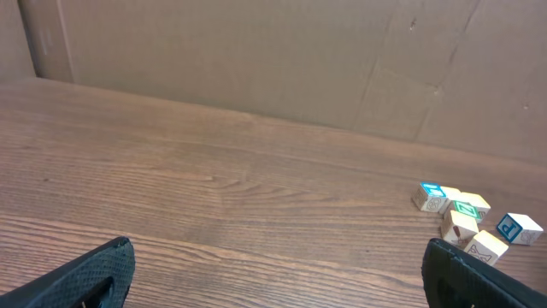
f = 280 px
Q1. To centre the yellow-faced cube seen at (485, 247) in the shot, which way should the camera pan, left or right?
A1. right

Q2. From the camera's view, if a tape measure were pulled out from the yellow-faced cube seen at (485, 247) to reach the gripper, which way would it extend, left or right?
A2. left

Q3. Panning which way, left or right, would be a mistake if you want the pale cube seen at (430, 197) centred in the shot?
A3. left

